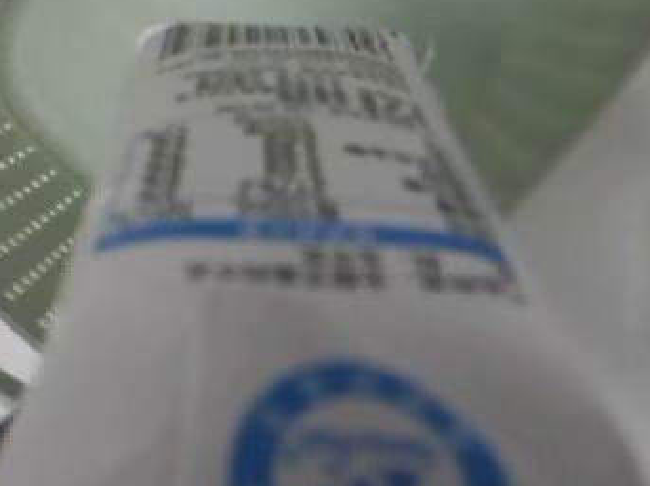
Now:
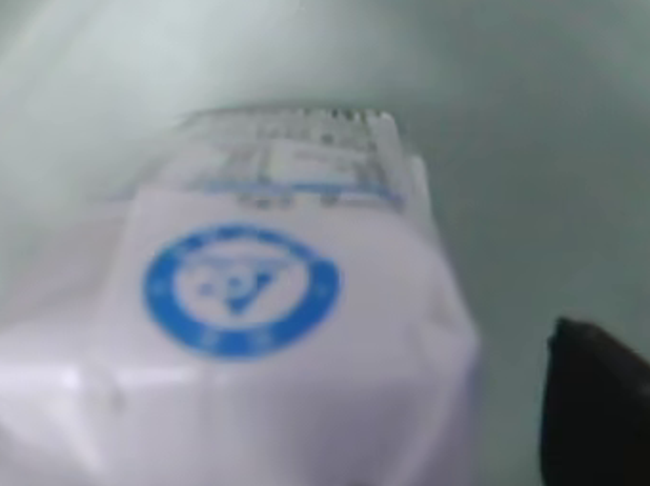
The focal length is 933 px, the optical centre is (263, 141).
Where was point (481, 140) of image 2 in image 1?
out of view
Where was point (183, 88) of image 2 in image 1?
out of view
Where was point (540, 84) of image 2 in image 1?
out of view
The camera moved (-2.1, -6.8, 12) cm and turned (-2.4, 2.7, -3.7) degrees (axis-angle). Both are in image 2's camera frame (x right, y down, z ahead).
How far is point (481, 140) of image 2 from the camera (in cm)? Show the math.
Same point in image 1: out of view, so can't triangulate
Estimated depth ≈ 16.8 cm
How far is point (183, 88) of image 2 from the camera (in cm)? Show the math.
Same point in image 1: out of view, so can't triangulate
Estimated depth ≈ 17.0 cm
